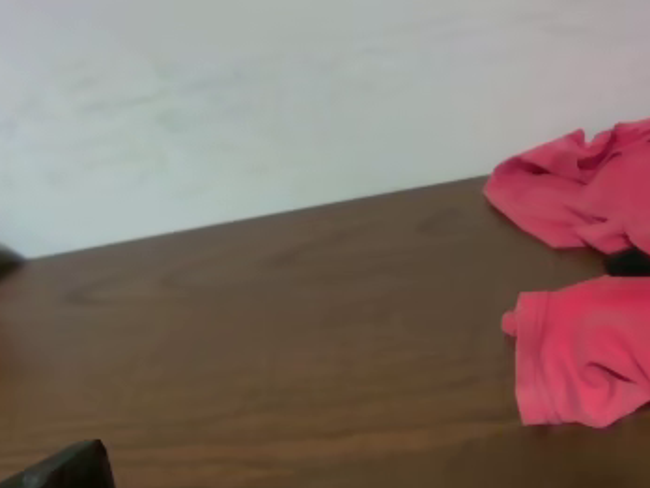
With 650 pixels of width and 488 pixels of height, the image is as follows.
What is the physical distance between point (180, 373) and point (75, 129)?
30.7cm

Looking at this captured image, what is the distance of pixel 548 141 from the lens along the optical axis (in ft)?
1.888

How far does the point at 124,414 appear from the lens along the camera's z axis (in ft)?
1.347

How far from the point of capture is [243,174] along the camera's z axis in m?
0.627

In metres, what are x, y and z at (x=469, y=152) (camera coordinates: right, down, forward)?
(0.144, -0.090, 0.590)

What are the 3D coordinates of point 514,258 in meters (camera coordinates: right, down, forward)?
(0.146, 0.011, 0.452)

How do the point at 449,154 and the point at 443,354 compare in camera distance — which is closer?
the point at 443,354

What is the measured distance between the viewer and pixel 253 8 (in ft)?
1.811

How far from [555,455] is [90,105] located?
52.1 cm

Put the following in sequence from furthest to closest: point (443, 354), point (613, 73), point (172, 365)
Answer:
point (613, 73)
point (172, 365)
point (443, 354)

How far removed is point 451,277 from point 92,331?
0.964 ft

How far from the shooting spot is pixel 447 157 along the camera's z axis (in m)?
0.595

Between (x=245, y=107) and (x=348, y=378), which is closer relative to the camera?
(x=348, y=378)

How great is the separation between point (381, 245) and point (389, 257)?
2.2 cm

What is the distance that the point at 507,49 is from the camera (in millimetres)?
541

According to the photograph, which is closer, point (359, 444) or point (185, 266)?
point (359, 444)

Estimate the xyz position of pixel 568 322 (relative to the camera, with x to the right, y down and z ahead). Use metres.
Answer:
(0.144, 0.046, 0.341)

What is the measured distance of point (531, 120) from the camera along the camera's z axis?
56.8 cm

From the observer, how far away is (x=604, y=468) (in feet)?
0.886

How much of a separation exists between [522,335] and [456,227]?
18.1 cm

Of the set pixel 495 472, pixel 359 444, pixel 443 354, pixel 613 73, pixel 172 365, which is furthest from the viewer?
pixel 613 73

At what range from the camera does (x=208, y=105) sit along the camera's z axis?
23.52 inches

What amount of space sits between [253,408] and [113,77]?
0.365 metres
